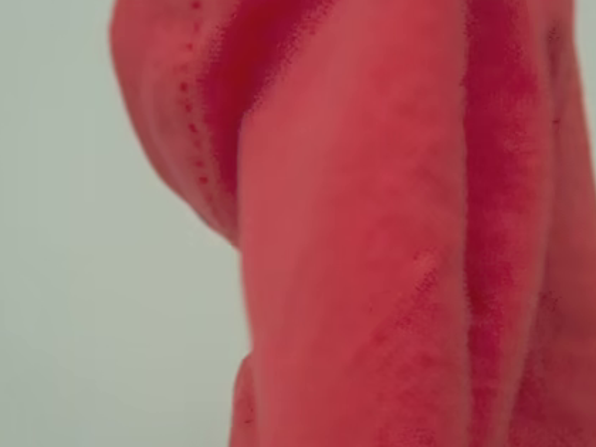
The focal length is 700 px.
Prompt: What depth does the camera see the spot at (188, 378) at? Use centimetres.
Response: Approximately 59 cm.

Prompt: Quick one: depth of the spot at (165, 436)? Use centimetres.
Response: Somewhere near 59 cm.

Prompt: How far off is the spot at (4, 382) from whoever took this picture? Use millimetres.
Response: Depth: 566 mm.

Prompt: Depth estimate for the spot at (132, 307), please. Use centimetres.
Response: Looks like 57 cm.

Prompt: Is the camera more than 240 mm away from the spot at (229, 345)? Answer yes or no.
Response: yes

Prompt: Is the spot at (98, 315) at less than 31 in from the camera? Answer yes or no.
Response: yes

